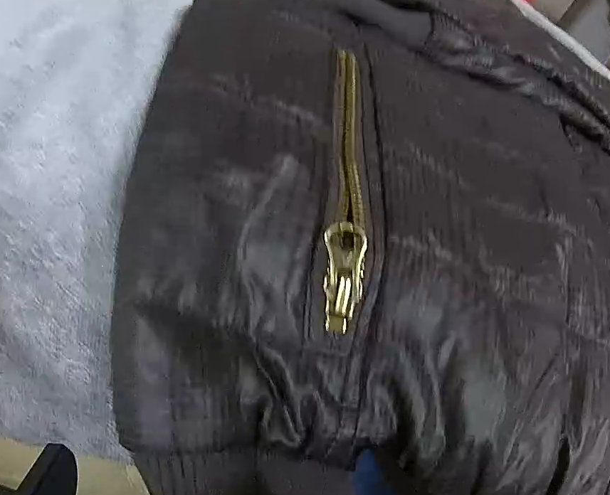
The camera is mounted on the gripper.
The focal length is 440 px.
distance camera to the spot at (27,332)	0.117 m.
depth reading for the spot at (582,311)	0.157 m.
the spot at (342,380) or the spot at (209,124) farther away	The spot at (209,124).
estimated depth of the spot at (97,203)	0.144 m.
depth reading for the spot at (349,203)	0.139 m.
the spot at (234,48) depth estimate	0.161 m.
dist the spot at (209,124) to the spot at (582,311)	0.162 m.
